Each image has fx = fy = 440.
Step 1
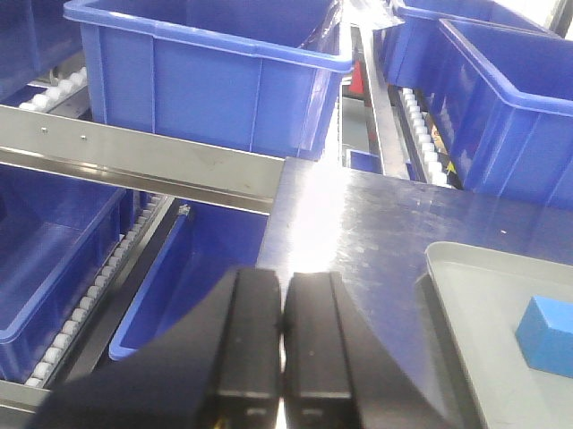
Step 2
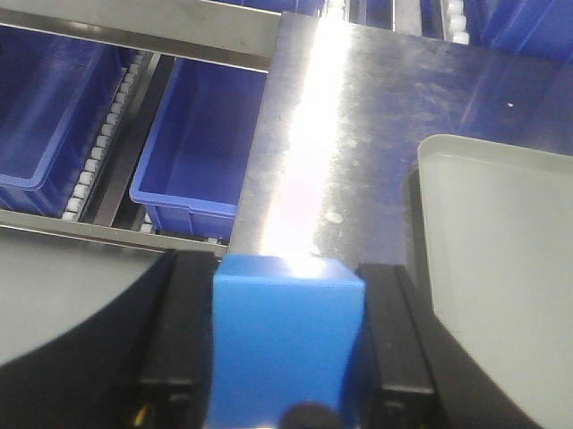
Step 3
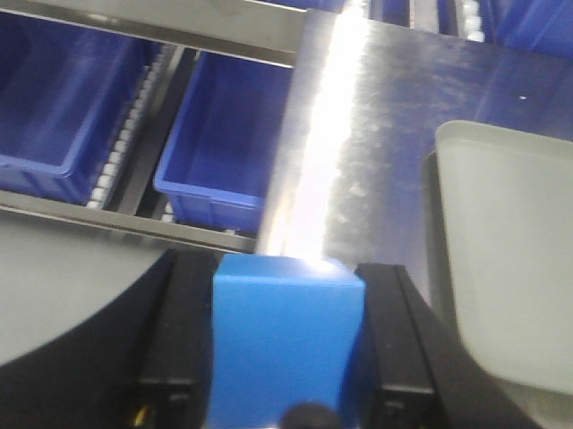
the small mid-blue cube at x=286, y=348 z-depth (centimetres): 9.8
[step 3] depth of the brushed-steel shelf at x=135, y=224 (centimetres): 103.6
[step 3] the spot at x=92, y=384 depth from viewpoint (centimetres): 6.3
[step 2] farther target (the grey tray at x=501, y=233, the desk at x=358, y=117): desk
